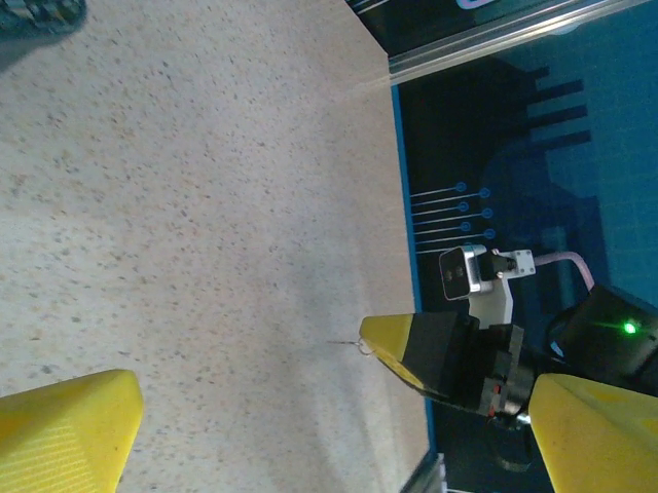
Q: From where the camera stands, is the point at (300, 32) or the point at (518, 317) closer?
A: the point at (300, 32)
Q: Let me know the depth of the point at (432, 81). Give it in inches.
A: 30.4in
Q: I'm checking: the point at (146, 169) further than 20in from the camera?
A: no
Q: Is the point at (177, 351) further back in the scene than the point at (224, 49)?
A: no
